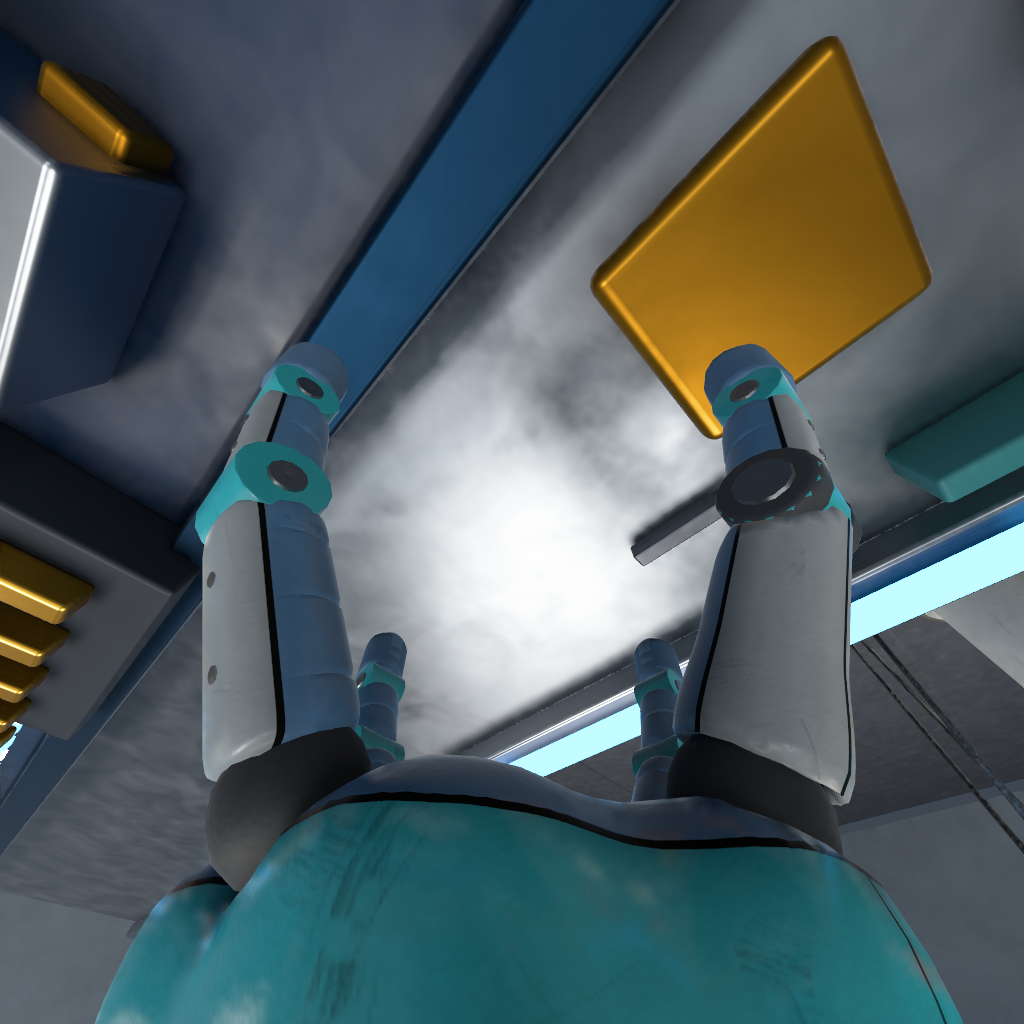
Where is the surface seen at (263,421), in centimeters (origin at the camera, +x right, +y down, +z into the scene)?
(-4.3, -1.6, 6.7)

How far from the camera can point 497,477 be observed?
25.8 cm

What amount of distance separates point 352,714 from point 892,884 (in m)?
3.897

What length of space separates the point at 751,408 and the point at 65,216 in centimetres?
19.5

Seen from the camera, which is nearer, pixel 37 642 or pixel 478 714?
pixel 37 642

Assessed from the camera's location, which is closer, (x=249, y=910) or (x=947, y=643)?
(x=249, y=910)

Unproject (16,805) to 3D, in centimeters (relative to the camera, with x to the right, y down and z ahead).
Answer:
(-52.5, 31.1, 41.4)

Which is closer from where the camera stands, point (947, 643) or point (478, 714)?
point (478, 714)

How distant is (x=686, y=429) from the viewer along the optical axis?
0.775 ft

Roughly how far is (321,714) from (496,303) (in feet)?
0.680

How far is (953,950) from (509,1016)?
383.6 centimetres

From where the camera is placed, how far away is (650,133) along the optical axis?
167 millimetres

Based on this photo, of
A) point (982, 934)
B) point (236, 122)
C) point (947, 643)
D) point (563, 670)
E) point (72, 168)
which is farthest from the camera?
point (982, 934)

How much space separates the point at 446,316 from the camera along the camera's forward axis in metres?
0.207

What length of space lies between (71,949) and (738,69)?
4269mm

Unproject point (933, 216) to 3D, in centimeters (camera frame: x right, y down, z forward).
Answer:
(19.3, -13.5, 17.9)

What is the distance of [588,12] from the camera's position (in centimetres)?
10.8

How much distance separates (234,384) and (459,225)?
0.426ft

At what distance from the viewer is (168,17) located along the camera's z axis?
123 millimetres

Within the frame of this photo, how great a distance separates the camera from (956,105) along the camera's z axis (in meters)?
0.160

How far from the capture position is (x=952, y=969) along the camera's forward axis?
2.022m

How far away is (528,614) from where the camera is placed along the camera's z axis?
0.326 metres

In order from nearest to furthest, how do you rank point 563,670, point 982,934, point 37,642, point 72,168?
point 72,168 → point 37,642 → point 563,670 → point 982,934
